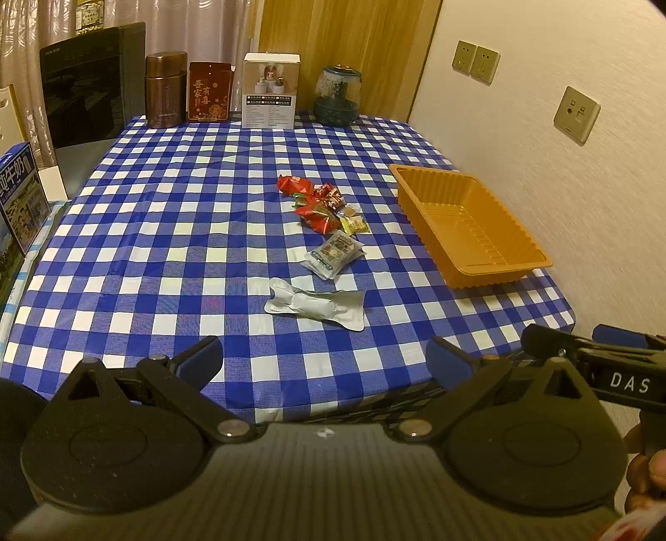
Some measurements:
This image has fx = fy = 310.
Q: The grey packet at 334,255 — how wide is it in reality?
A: The real-world width of the grey packet at 334,255 is close to 4.3 centimetres.
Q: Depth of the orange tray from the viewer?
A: Relative to the camera, the orange tray sits at a depth of 37.2 centimetres.
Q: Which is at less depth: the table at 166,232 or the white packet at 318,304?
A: Out of the table and the white packet at 318,304, closest to the camera is the white packet.
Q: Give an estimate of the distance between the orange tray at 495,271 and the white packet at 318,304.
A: Measured point to point, the orange tray and the white packet at 318,304 are 23.9 centimetres apart.
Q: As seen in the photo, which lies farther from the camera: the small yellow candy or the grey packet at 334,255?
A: Between the small yellow candy and the grey packet at 334,255, the greater distance from the camera belongs to the small yellow candy.
